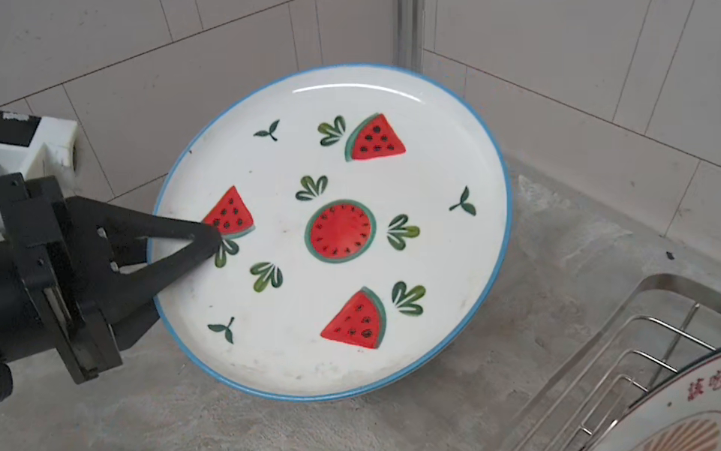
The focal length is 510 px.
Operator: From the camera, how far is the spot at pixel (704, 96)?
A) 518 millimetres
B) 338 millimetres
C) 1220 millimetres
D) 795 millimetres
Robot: A) 518 millimetres
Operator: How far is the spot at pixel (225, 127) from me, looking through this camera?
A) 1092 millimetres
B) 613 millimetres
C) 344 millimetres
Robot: C) 344 millimetres
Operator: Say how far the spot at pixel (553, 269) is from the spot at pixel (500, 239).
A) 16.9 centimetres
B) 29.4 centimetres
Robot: B) 29.4 centimetres
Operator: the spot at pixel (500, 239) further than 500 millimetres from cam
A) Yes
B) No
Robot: B) No
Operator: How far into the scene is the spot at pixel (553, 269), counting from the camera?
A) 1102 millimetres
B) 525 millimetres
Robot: B) 525 millimetres
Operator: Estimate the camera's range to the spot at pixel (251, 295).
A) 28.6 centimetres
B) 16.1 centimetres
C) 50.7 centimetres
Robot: A) 28.6 centimetres
